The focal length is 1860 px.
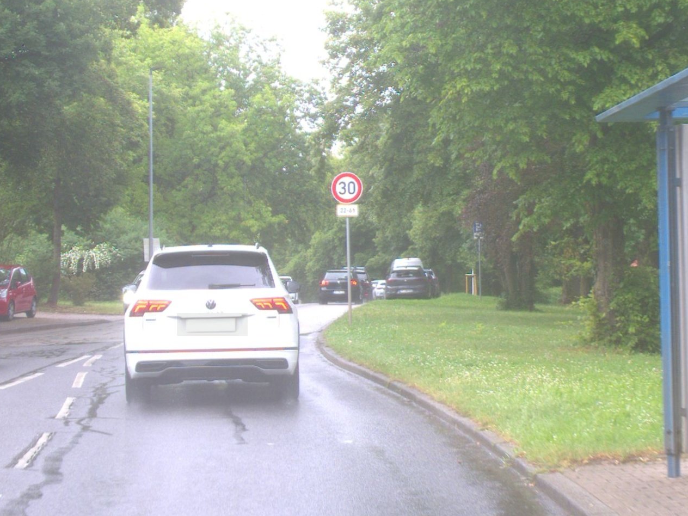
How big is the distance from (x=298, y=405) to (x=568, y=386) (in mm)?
2709

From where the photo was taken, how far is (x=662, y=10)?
77.3 feet

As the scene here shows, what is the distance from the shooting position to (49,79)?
42212 mm

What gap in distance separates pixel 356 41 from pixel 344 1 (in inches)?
126

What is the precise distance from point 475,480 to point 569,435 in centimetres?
111

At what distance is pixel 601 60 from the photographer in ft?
75.4

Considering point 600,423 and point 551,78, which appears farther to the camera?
point 551,78

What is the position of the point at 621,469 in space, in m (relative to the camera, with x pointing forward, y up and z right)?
(12.06, -1.36, 1.80)

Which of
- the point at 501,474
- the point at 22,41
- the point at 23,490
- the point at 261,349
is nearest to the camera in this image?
the point at 23,490

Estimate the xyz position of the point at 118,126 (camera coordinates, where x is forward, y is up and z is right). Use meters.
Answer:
(54.09, 3.80, -6.52)

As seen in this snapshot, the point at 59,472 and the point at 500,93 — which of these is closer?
the point at 59,472

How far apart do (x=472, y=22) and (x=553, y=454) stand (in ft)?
52.5

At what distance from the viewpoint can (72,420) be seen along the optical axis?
17033 mm

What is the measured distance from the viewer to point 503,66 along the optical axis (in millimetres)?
23092

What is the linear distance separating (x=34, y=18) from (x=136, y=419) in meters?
26.7

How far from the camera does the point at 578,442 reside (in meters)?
12.8

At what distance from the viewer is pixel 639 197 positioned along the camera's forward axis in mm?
25079

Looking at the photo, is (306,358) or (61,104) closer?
(306,358)

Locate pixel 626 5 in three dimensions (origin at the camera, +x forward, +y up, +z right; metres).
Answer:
(23.40, 3.15, 3.54)

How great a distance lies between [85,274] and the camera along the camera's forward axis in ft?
225

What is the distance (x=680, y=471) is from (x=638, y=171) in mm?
12394

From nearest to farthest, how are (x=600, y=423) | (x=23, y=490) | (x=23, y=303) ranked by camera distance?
(x=23, y=490) < (x=600, y=423) < (x=23, y=303)

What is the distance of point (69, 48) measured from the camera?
42.7 meters
